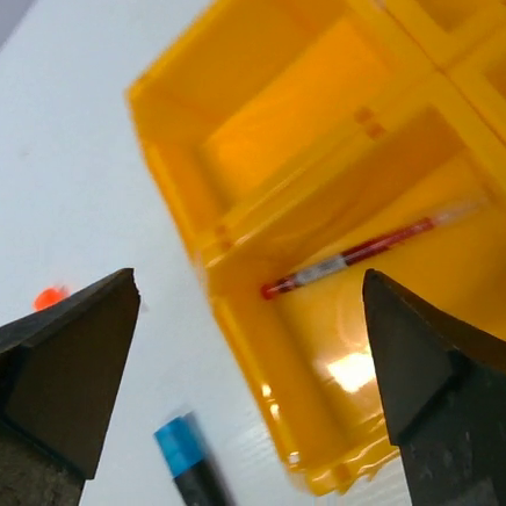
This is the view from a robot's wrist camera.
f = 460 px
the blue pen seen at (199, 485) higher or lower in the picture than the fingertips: lower
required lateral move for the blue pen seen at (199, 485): left
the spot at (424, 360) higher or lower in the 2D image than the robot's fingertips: lower
